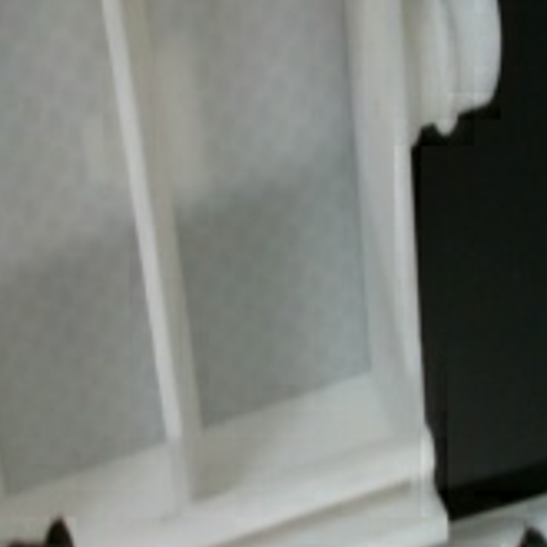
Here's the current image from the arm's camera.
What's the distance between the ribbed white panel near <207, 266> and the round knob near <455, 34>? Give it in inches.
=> 3.2 inches
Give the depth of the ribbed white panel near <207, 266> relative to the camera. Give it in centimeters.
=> 16.6 centimeters
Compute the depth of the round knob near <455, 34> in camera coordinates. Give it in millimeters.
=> 126 millimeters
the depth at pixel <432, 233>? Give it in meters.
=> 0.173 meters
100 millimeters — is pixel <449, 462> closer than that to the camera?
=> No
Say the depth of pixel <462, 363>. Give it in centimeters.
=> 18.1 centimeters
